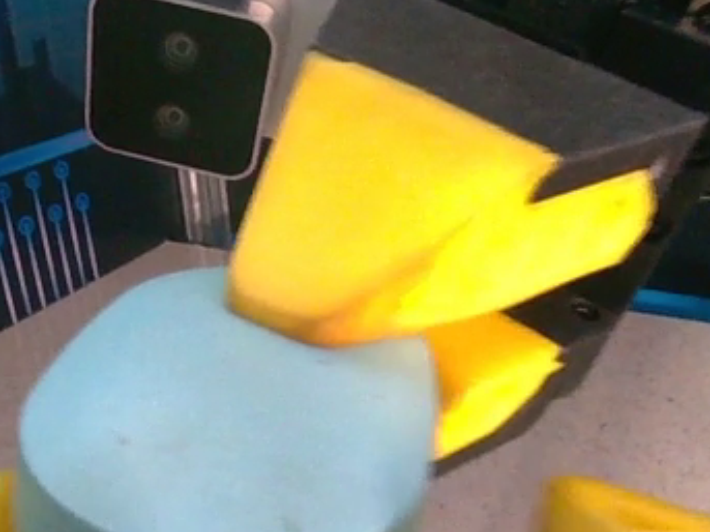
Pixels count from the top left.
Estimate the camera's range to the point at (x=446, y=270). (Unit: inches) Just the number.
3.9
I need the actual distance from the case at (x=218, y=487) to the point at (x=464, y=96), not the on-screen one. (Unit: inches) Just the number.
2.3
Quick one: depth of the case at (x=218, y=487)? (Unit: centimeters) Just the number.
8.1
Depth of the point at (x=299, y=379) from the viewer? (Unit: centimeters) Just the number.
9.4
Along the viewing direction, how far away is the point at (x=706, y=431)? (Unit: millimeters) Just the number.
539
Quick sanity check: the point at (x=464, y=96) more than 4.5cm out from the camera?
yes
